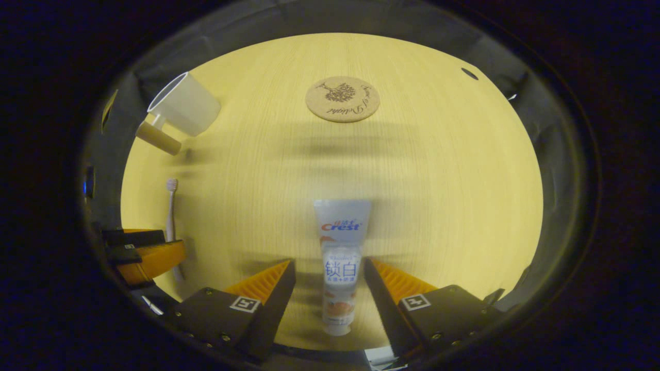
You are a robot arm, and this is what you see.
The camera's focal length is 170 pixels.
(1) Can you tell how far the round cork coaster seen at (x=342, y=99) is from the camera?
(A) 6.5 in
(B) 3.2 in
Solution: (A) 6.5 in
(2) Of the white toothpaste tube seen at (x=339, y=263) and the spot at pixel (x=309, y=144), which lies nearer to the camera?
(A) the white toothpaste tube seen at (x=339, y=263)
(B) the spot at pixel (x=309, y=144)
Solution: (A) the white toothpaste tube seen at (x=339, y=263)
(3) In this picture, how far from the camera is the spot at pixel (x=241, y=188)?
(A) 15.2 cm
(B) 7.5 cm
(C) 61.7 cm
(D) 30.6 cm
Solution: (A) 15.2 cm
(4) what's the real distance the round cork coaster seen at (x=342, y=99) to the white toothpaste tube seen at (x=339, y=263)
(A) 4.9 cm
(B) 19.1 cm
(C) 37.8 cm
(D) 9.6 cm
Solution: (B) 19.1 cm
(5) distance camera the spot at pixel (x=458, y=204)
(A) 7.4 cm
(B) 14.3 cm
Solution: (B) 14.3 cm
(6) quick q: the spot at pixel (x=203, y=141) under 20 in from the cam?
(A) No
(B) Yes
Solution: (B) Yes
